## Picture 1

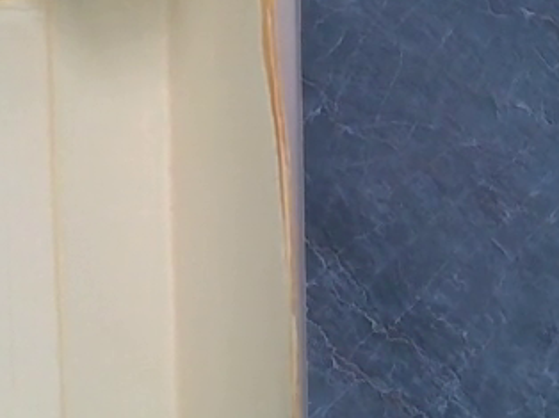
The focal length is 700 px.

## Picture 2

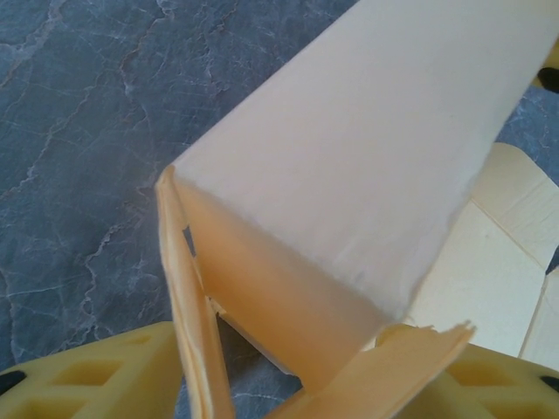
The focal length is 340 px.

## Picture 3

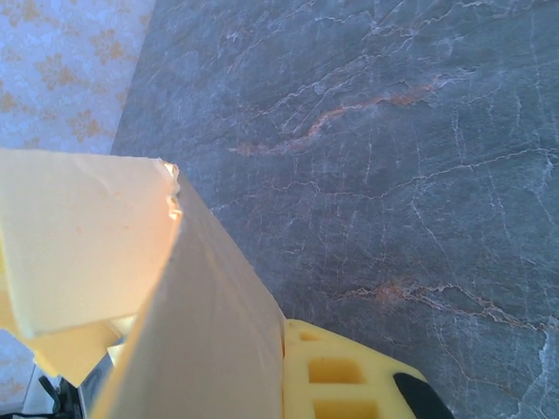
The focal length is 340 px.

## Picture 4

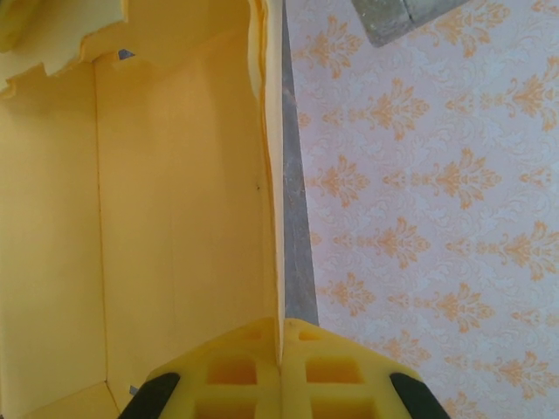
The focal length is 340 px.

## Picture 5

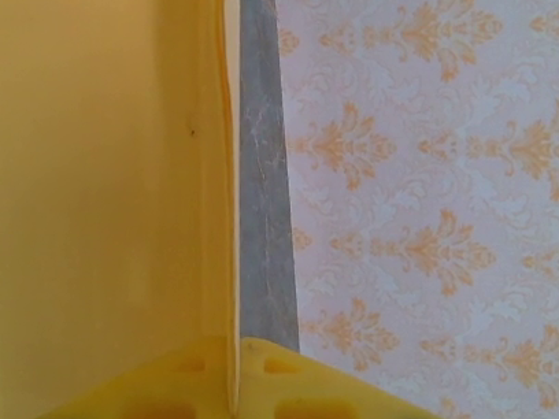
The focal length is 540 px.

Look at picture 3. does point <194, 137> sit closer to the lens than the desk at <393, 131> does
no

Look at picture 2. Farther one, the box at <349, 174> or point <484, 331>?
Point <484, 331>, by depth.

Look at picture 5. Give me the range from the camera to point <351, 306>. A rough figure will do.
Looks like 41cm.

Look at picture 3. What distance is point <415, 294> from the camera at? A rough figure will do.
The camera is 16cm from point <415, 294>.

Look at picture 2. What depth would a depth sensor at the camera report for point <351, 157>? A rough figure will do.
Somewhere near 8cm.

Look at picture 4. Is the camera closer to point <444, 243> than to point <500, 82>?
no

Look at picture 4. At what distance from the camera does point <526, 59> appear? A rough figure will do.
I'd say 29cm.

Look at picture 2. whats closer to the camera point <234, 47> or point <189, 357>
Point <189, 357> is nearer.

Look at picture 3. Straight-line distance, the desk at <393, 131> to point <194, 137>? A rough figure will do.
It comes to 23cm.

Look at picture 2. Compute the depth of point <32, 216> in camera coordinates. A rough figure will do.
Estimated at 13cm.

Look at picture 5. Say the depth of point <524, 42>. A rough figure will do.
I'd say 31cm.

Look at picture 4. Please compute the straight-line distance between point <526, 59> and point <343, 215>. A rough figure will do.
Best guess: 22cm.

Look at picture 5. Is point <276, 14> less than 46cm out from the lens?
yes

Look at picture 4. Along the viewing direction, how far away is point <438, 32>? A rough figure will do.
That's 31cm.

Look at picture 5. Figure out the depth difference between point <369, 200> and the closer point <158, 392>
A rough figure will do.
My estimate is 30cm.

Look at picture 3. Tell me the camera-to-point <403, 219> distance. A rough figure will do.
17cm, roughly.

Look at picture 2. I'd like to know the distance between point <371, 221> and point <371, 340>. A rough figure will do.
I get 3cm.

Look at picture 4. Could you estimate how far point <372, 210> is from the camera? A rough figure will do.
38cm.

